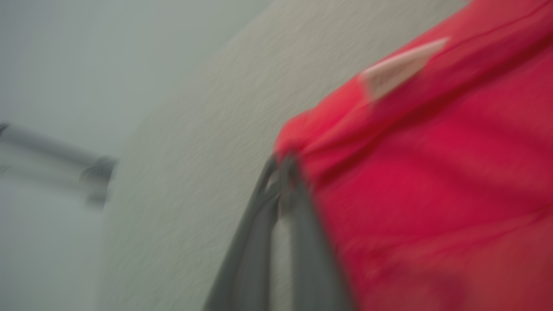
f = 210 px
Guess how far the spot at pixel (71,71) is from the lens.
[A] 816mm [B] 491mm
[B] 491mm
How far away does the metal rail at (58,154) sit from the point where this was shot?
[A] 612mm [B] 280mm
[A] 612mm
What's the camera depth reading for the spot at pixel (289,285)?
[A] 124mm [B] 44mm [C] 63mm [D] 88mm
[A] 124mm
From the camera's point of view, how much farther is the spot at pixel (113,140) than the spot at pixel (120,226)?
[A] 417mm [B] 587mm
[A] 417mm
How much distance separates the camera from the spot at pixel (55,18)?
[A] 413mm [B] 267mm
[A] 413mm
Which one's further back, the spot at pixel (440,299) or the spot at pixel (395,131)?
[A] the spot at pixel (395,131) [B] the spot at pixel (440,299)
[A] the spot at pixel (395,131)
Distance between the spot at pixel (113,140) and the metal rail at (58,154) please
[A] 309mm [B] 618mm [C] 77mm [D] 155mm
[D] 155mm
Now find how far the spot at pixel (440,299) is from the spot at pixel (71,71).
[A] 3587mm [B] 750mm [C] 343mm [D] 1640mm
[B] 750mm
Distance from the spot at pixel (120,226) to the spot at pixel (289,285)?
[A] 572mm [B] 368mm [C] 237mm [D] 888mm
[C] 237mm
